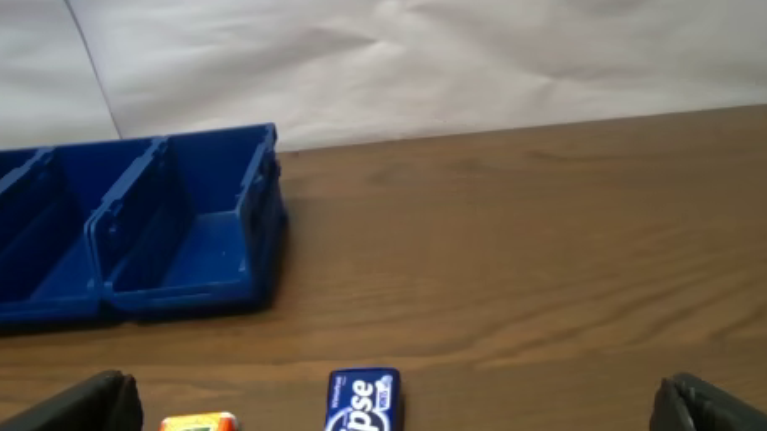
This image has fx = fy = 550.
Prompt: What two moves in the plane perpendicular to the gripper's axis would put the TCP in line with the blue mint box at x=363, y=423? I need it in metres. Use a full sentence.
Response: The sideways and vertical offset from the gripper's axis to the blue mint box at x=363, y=423 is 0.022m left and 0.147m down.

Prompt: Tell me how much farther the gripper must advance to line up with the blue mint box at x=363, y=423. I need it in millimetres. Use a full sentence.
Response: The forward offset of the blue mint box at x=363, y=423 from the gripper's fingertips along the tool axis is 111mm.

